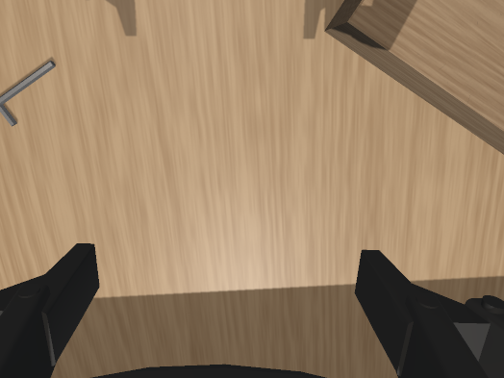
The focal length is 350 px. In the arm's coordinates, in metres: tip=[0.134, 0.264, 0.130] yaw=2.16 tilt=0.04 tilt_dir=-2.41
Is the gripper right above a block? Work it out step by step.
Block: pixel (450, 30)
Where the gripper would land: (229, 174)
Gap right in the picture ≈ 0.090 m
Gap up in the picture ≈ 0.076 m
Picture right, in the arm's axes = (cos(yaw), sin(yaw)) = (cos(2.16), sin(2.16)) = (-0.556, 0.831)
Picture up, in the arm's axes = (-sin(yaw), cos(yaw)) = (-0.831, -0.556)
Move = gap right × picture right + gap up × picture up = 0.090 × (-0.556, 0.831) + 0.076 × (-0.831, -0.556) = (-0.113, 0.033) m
New position = tip + move = (0.134, 0.264) + (-0.113, 0.033) = (0.021, 0.297) m
Length of the move = √((-0.113)² + 0.033²) = 0.118 m
Lined up (within 0.02 m)? 0.118 ≥ 0.02, so no
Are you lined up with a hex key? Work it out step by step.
Hex key: pixel (19, 88)
Where the gripper would land: (229, 174)
Gap right in the picture ≈ -0.116 m
Gap up in the picture ≈ 0.046 m
Picture right, in the arm's axes = (cos(yaw), sin(yaw)) = (cos(2.16), sin(2.16)) = (-0.556, 0.831)
Picture up, in the arm's axes = (-sin(yaw), cos(yaw)) = (-0.831, -0.556)
Move = gap right × picture right + gap up × picture up = -0.116 × (-0.556, 0.831) + 0.046 × (-0.831, -0.556) = (0.026, -0.122) m
New position = tip + move = (0.134, 0.264) + (0.026, -0.122) = (0.160, 0.142) m
Length of the move = √(0.026² + (-0.122)²) = 0.125 m
Lined up (within 0.02 m)? 0.125 ≥ 0.02, so no
